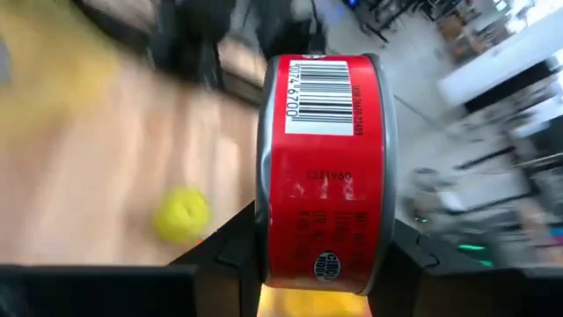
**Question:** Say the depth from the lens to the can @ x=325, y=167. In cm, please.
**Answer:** 6.9 cm from the camera.

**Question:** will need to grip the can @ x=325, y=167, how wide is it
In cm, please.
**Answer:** Looks like 3.3 cm.

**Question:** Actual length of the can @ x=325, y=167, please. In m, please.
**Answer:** About 0.068 m.

